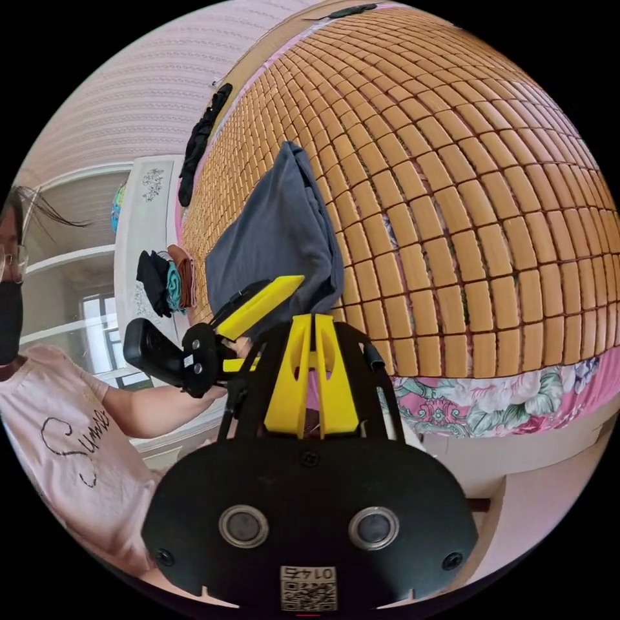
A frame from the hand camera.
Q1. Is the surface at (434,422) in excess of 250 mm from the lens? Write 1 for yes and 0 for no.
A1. 0

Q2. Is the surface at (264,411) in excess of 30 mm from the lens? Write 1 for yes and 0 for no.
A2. 1

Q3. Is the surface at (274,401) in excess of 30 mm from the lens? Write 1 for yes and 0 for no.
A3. 1

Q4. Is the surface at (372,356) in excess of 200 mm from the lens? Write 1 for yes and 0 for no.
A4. 0

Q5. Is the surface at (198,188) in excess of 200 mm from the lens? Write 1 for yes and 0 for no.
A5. 1

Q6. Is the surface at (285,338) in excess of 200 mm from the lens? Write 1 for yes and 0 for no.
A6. 0

